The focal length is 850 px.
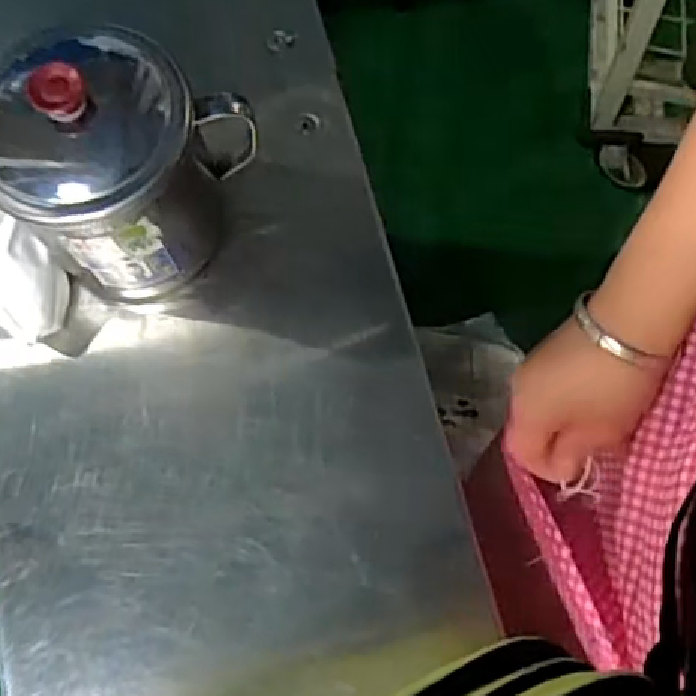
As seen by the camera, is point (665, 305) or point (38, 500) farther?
point (38, 500)

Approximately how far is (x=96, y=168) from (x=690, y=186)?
0.865 ft

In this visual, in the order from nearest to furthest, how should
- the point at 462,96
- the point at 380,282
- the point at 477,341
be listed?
the point at 380,282 < the point at 477,341 < the point at 462,96

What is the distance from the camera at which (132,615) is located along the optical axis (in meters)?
0.408

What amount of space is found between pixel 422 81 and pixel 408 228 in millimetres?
290

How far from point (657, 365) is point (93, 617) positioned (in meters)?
0.292

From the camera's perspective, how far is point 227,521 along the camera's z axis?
1.377 ft

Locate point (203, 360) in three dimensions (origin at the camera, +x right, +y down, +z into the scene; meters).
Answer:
(-0.076, 0.007, 0.443)

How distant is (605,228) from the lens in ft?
4.344

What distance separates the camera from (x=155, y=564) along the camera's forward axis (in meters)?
0.415

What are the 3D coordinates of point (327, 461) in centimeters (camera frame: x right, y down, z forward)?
(-1.0, 5.7, 42.8)

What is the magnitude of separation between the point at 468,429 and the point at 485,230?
493 millimetres

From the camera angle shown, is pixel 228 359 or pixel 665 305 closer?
pixel 665 305

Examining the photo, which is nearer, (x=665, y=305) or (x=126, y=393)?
(x=665, y=305)

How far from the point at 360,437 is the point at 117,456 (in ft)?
0.410

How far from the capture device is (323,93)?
49.2 centimetres

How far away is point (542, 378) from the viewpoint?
40.7 centimetres

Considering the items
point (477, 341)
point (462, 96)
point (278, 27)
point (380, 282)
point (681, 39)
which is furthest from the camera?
point (462, 96)

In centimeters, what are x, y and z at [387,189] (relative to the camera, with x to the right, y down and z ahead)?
(6.3, -24.9, 134.1)

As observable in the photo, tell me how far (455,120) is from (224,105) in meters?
1.075

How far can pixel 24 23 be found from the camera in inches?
20.73

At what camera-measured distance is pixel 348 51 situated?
1442mm

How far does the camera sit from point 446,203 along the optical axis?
1346mm
